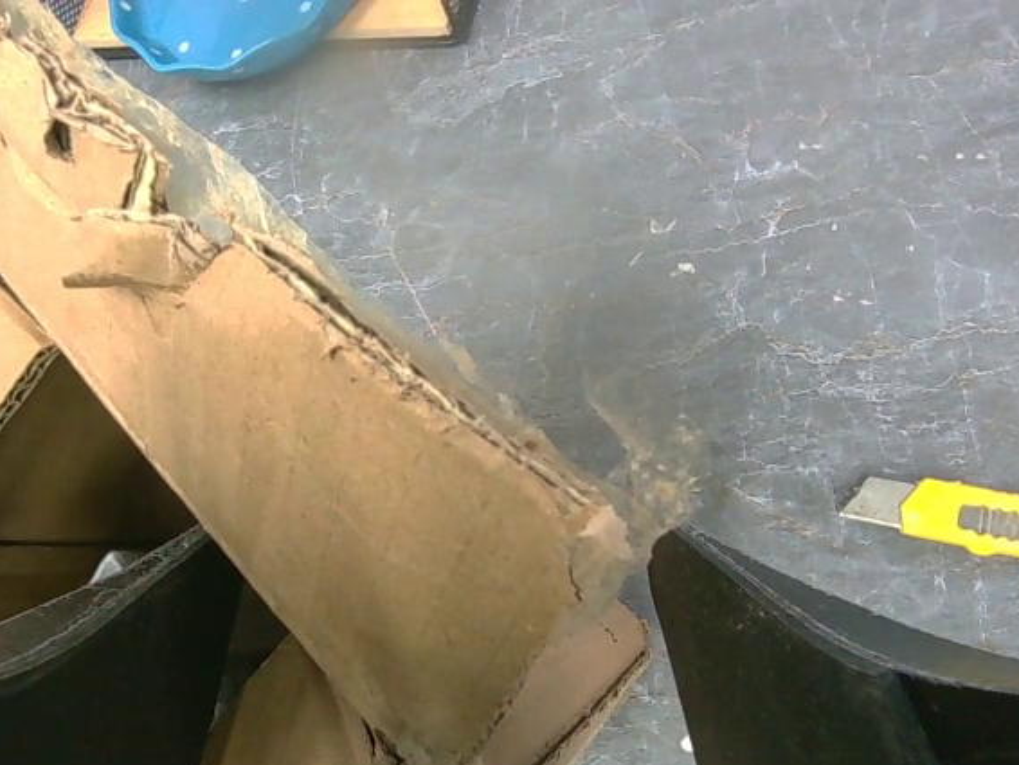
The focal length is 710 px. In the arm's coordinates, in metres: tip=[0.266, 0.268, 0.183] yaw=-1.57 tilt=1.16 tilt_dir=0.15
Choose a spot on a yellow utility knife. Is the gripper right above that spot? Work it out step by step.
Yellow utility knife: pixel (956, 513)
Where the gripper would land: (446, 532)
Offset right in the picture ≈ 0.140 m
Offset up in the picture ≈ 0.018 m
Picture right, in the arm's axes = (cos(yaw), sin(yaw)) = (cos(-1.57), sin(-1.57)) = (0.001, -1.000)
Picture up, in the arm's axes = (-sin(yaw), cos(yaw)) = (1.000, 0.001)
Move = offset right × picture right + offset up × picture up = 0.140 × (0.001, -1.000) + 0.018 × (1.000, 0.001) = (0.018, -0.140) m
Goal = tip + move = (0.266, 0.268) + (0.018, -0.140) = (0.284, 0.128) m
Distance to move = √(0.018² + (-0.140)²) = 0.141 m
Lined up (within 0.02 m)? 0.141 ≥ 0.02, so no
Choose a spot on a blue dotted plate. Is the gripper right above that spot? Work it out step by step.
Blue dotted plate: pixel (216, 40)
Where the gripper would land: (446, 532)
Offset right in the picture ≈ -0.194 m
Offset up in the picture ≈ 0.320 m
Picture right, in the arm's axes = (cos(yaw), sin(yaw)) = (cos(-1.57), sin(-1.57)) = (0.001, -1.000)
Picture up, in the arm's axes = (-sin(yaw), cos(yaw)) = (1.000, 0.001)
Move = offset right × picture right + offset up × picture up = -0.194 × (0.001, -1.000) + 0.320 × (1.000, 0.001) = (0.320, 0.194) m
Goal = tip + move = (0.266, 0.268) + (0.320, 0.194) = (0.586, 0.462) m
Distance to move = √(0.320² + 0.194²) = 0.374 m
Lined up (within 0.02 m)? 0.374 ≥ 0.02, so no
